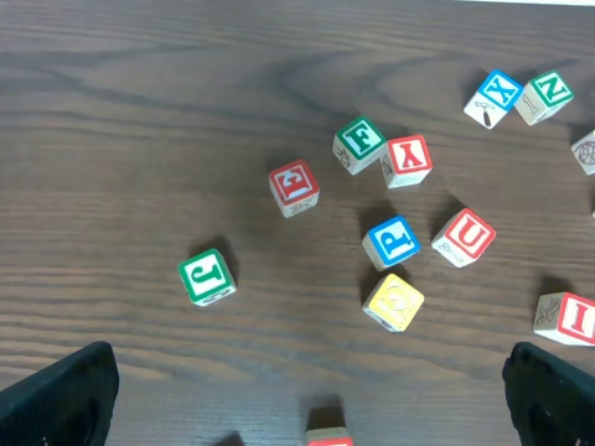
Input: To close up the space between the gripper and the green-edged cube located at (203,271), which way should the gripper move sideways?
Options: right | left
Output: left
Input: Hey, if I nudge the gripper 400 mm forward, are the fingertips going to end up past the green-edged cube located at (203,271)?
Options: No | Yes
Output: Yes
